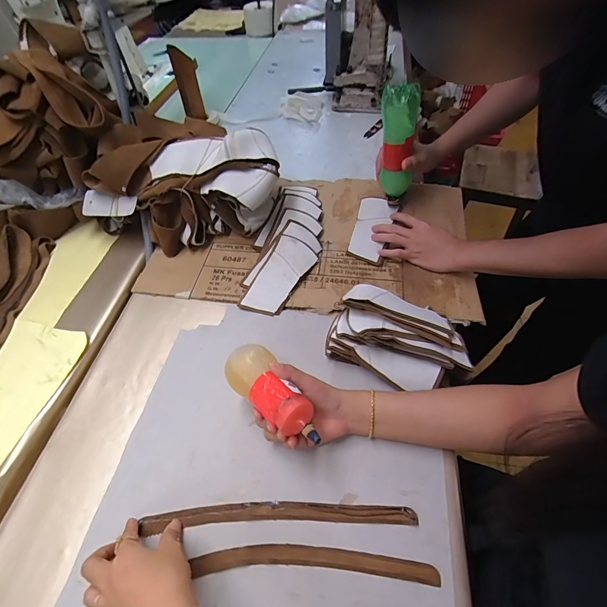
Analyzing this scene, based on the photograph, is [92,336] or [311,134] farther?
[311,134]

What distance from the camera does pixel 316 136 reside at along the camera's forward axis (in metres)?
0.93

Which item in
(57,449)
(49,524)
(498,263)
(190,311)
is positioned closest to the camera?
(49,524)

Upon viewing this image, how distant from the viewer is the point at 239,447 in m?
0.46

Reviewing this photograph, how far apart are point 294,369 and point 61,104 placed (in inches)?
23.27

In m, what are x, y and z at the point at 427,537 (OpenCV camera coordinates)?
(0.136, 0.256, 0.391)

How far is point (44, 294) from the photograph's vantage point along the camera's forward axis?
623 mm

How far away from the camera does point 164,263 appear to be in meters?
0.67

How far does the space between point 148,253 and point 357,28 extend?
0.92 metres

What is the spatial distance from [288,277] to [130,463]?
1.159ft

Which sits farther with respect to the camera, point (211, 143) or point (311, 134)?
point (311, 134)

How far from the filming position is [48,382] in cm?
51.8

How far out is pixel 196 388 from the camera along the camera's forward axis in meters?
0.51

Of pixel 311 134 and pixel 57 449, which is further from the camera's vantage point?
pixel 311 134

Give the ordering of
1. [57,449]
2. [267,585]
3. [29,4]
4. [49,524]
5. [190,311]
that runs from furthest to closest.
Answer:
[29,4] > [190,311] > [57,449] > [49,524] > [267,585]

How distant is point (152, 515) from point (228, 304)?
0.31 metres

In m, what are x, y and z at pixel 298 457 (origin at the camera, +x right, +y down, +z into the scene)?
(-0.006, 0.192, 0.445)

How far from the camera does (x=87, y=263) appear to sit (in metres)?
0.67

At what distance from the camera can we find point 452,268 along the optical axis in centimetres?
59.9

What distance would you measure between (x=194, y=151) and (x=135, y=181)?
12.0cm

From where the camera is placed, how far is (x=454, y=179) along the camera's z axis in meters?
1.34

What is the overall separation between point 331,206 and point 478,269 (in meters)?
0.30

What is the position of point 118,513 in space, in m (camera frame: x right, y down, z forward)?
(-0.212, 0.242, 0.410)
